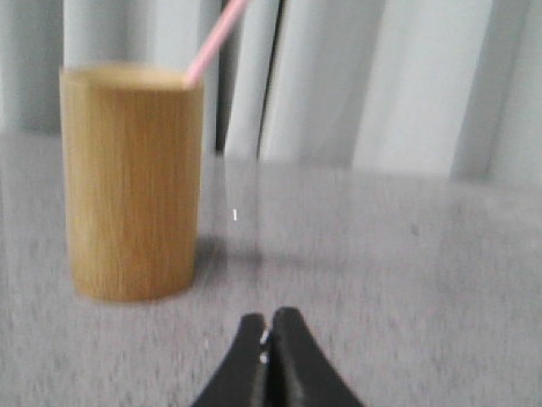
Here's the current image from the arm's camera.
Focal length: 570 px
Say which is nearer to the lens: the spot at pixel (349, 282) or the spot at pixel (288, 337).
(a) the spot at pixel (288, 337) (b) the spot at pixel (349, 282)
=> (a)
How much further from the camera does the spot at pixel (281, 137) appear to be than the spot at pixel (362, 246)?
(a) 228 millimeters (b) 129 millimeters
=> (a)
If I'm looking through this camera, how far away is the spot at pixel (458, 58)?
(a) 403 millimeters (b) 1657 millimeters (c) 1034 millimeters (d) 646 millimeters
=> (d)
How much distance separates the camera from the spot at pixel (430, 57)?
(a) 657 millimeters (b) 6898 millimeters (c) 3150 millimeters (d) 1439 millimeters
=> (a)
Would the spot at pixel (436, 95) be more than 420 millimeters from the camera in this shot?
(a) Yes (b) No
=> (a)
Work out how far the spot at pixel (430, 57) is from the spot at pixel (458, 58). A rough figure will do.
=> 30 millimeters.
